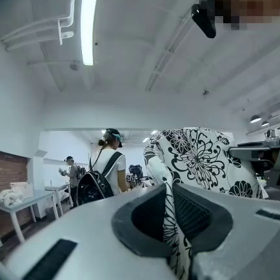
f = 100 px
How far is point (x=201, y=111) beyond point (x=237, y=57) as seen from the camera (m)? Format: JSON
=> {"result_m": 2.02}
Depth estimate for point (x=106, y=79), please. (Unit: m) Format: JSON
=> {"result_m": 2.45}
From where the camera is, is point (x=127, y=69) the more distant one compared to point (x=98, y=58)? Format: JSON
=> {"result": true}
